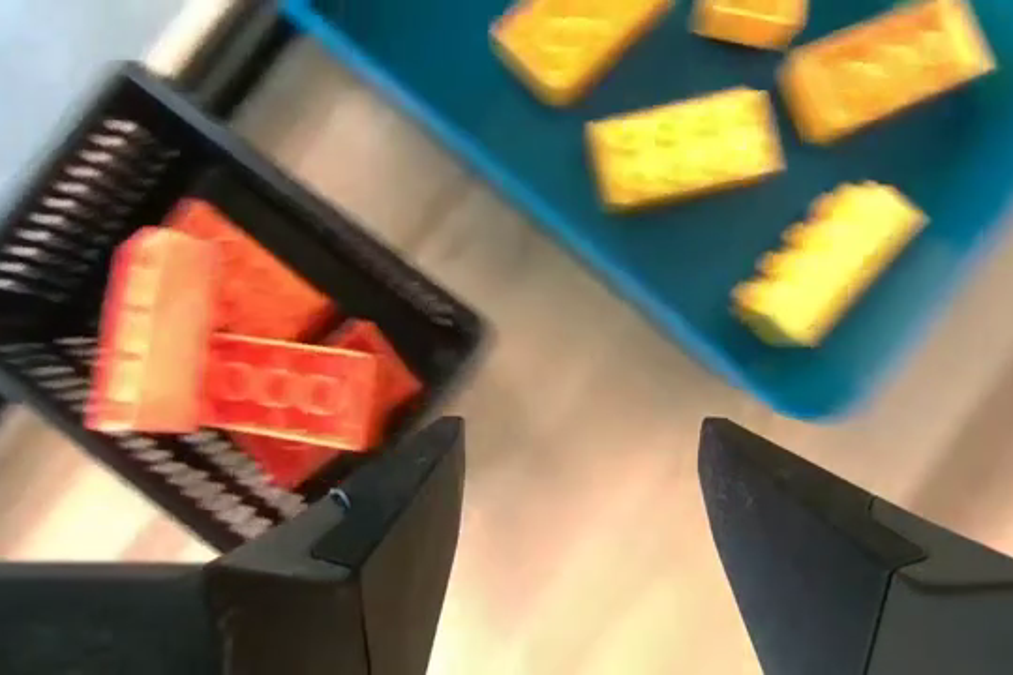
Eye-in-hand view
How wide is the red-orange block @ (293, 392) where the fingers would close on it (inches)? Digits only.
1.2
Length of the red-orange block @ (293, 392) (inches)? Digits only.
2.3
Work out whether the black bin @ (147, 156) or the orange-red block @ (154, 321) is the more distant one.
black bin
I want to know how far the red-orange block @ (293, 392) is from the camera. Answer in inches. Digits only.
8.0
